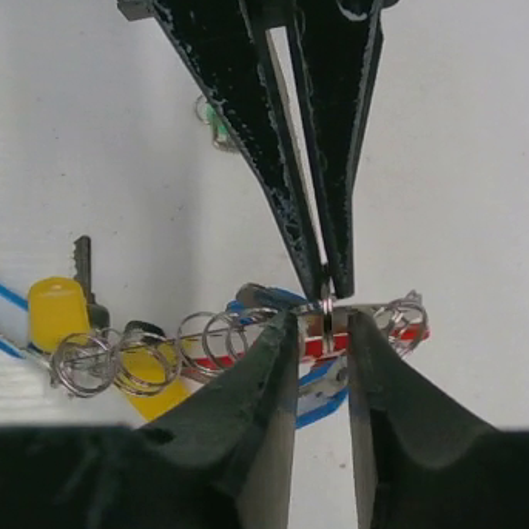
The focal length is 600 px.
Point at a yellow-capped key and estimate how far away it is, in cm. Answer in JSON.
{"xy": [57, 303], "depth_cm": 25.1}
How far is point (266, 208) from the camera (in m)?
0.332
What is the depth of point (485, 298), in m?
0.393
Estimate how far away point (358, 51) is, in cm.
11.7
